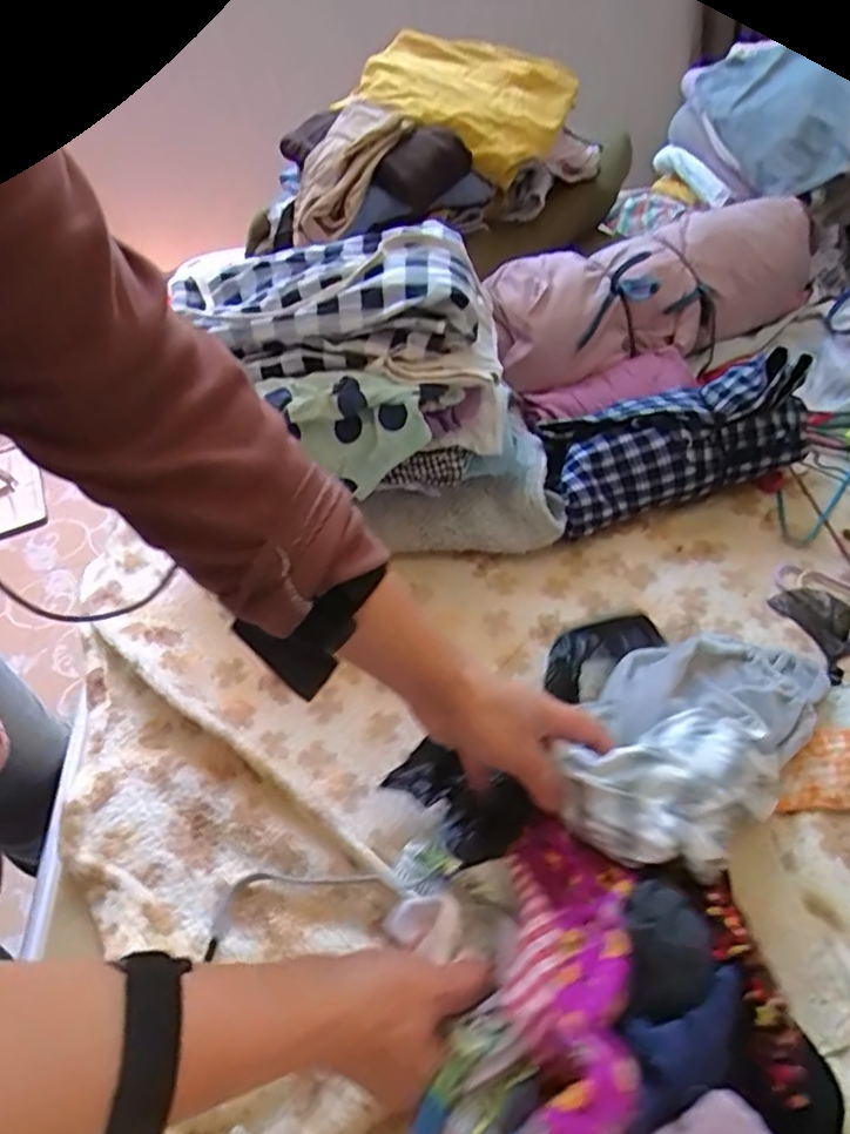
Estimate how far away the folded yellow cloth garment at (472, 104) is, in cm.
89.4
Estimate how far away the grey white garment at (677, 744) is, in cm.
50.2
